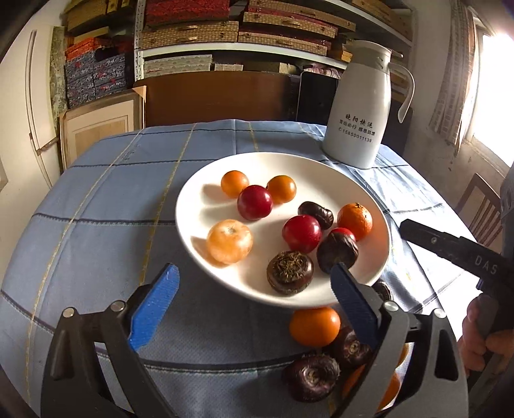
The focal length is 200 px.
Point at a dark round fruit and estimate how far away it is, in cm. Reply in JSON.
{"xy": [290, 272], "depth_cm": 15.5}
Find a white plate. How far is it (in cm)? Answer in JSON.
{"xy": [206, 196], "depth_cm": 24.9}
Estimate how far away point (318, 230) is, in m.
0.19
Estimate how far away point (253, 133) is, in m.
0.48
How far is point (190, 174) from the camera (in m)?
0.32
